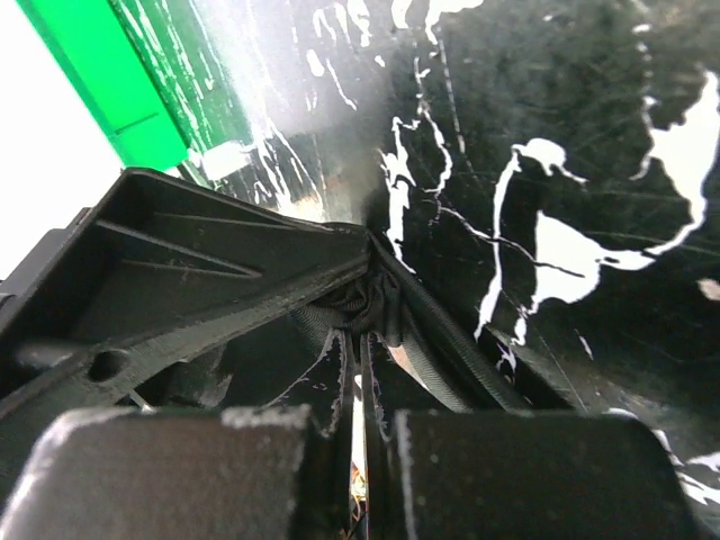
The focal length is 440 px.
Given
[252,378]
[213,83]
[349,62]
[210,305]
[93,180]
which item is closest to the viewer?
[349,62]

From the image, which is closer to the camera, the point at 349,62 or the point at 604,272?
the point at 604,272

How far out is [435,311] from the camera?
12.4 cm

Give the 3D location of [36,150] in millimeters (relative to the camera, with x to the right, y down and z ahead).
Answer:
(-499, -189, 662)

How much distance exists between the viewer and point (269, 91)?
6.07 inches

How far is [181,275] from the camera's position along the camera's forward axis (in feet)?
0.427

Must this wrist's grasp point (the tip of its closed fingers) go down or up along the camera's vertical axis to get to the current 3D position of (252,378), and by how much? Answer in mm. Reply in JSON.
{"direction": "down", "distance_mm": 19}

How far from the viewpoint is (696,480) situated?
0.076 m

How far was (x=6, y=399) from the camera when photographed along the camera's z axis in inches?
3.61

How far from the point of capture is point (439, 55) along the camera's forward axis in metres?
0.074

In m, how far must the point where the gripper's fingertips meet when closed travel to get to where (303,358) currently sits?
0.030

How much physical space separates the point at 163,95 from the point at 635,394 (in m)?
0.430

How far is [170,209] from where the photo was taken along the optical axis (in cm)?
14.4

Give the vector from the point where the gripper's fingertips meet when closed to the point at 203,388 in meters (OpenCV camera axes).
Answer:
(-0.058, 0.023, 0.013)

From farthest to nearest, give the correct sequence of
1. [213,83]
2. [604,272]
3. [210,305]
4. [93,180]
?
1. [93,180]
2. [213,83]
3. [210,305]
4. [604,272]

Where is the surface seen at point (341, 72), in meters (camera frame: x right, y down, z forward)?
(-0.006, -0.048, 0.105)

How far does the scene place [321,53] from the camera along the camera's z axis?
108 mm

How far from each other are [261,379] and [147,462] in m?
0.135

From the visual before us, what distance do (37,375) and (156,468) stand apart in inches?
3.86

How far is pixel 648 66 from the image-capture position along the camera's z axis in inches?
1.88

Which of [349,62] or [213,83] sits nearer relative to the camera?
[349,62]

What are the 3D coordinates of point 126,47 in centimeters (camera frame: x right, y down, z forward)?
(-20.6, -19.6, 37.7)

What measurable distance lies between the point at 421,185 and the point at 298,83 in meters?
0.056

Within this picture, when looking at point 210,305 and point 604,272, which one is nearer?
point 604,272

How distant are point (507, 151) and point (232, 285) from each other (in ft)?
0.281

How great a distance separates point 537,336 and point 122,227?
0.115m

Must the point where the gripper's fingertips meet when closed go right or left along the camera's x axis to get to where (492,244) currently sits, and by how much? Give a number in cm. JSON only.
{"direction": "right", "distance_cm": 2.8}
